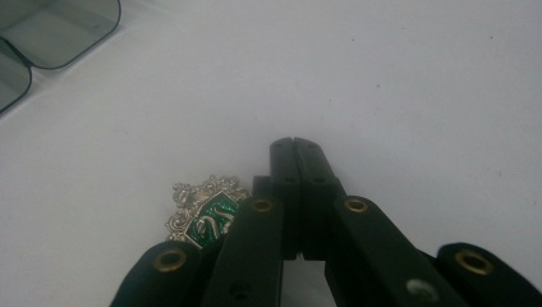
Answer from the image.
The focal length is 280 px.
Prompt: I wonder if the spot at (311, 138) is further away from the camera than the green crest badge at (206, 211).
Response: Yes.

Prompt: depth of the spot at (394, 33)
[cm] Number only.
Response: 15.9

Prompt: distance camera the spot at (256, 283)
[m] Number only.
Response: 0.049

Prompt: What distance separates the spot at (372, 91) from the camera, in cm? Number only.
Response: 13.7

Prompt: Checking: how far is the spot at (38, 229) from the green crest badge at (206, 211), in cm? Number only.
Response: 7.6

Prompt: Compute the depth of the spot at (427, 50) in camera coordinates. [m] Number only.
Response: 0.152

